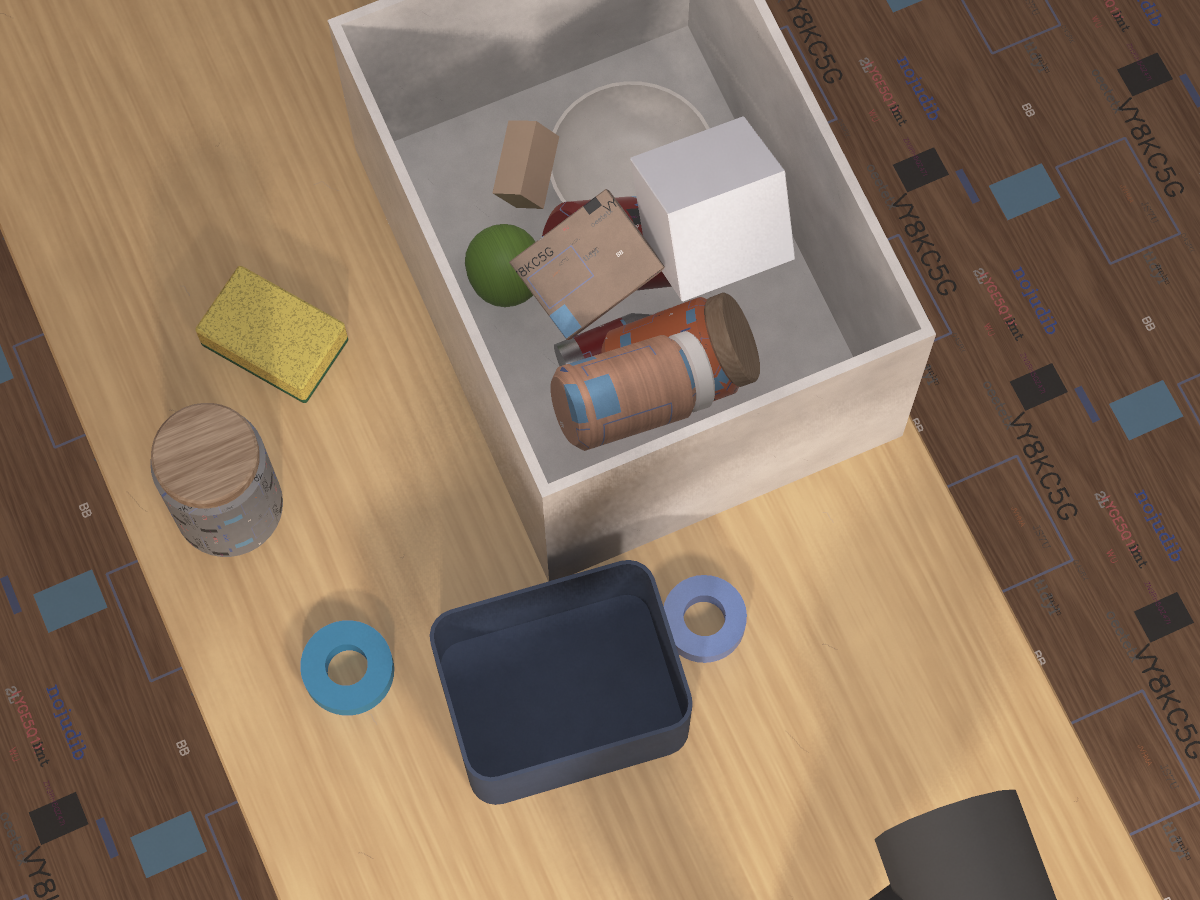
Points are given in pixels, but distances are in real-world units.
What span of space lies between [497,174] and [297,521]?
0.312 metres

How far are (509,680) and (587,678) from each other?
5.9 cm

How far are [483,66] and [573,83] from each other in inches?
3.92

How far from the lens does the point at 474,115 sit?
2.104 metres

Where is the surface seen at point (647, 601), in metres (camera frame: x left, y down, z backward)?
(-0.036, 0.115, -1.957)

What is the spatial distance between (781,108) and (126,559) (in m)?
1.285

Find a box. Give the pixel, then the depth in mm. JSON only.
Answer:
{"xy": [587, 264], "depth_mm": 1871}

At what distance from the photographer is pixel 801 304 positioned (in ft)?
6.725

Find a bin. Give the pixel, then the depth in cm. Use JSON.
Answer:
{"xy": [562, 681], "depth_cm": 195.3}

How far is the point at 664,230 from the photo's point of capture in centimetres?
183.7

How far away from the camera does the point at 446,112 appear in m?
2.088

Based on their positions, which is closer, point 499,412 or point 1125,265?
point 499,412

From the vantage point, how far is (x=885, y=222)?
3.094 metres

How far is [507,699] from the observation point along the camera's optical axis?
76.70 inches

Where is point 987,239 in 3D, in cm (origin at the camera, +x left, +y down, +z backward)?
(-46.3, -25.2, -308.6)

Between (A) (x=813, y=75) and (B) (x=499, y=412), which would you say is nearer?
(B) (x=499, y=412)

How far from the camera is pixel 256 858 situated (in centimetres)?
285.3

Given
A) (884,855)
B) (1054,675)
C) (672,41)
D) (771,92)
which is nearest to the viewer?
(884,855)

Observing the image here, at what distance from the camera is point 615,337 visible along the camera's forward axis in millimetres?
1938
